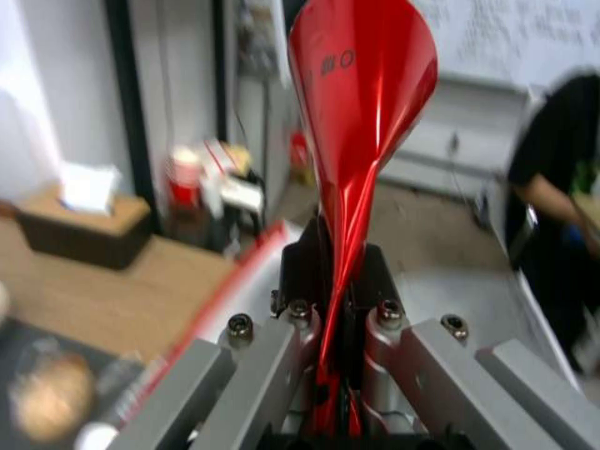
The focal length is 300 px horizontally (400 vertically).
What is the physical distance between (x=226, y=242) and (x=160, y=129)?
35.3cm

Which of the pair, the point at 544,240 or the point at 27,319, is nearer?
the point at 27,319

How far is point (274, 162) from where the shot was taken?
6.441ft

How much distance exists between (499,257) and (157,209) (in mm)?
2191

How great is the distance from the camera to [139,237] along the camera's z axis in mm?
642

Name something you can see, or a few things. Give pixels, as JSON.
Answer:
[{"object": "flattened can", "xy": [359, 105]}]

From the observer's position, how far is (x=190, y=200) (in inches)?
41.04

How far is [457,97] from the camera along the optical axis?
85.04 inches

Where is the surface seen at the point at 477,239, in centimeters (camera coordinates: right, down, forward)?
(129.7, 7.3, 221.5)

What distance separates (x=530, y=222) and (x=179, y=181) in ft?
4.48

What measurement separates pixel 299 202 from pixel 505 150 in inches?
61.63

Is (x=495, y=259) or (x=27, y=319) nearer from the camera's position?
(x=27, y=319)

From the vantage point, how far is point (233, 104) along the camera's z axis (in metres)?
1.45

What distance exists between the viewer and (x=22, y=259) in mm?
618

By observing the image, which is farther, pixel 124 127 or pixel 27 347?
pixel 124 127

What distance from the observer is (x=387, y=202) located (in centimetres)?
240.7

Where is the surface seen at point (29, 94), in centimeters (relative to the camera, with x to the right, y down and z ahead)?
(-55.0, -20.1, 61.1)

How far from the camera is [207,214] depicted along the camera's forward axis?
1.02 m
